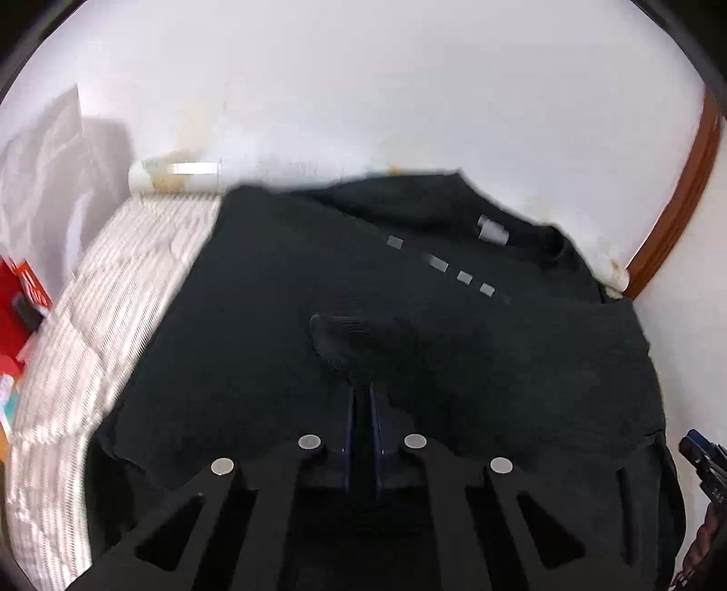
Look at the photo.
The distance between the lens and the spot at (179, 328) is 14.1 centimeters.
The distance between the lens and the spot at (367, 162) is 26.1 centimeters.
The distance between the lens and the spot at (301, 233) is 20.2 centimeters.
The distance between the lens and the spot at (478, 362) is 17.6 centimeters.
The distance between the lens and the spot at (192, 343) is 13.8 centimeters.
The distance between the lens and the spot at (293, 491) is 5.9 centimeters.
